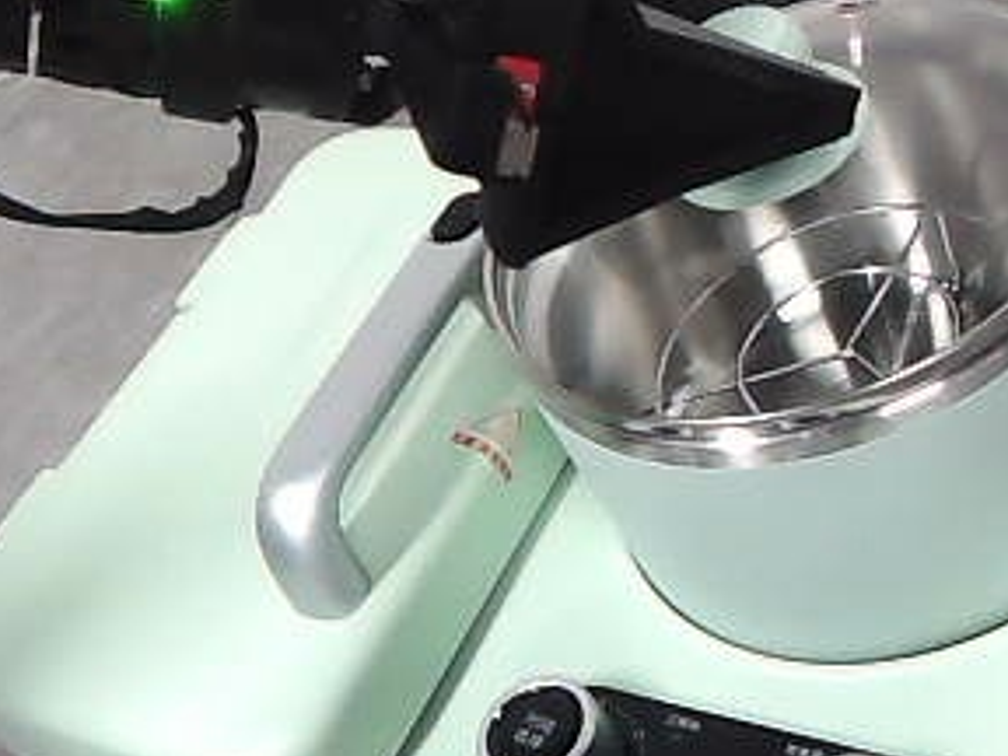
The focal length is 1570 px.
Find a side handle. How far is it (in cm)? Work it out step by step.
Position in the image: (316, 568)
Endpoints: (292, 602), (406, 260)
Size in the image = sqrt((406 - 292)^2 + (602 - 260)^2) = 360 px
Actual size ≈ 10.3 cm
Depth = focal length * actual size / size in the image = 1570 * 10.3 / 360 = 44.9 cm
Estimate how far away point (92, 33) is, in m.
0.303
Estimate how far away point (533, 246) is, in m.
0.353
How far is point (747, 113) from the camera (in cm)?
33.8
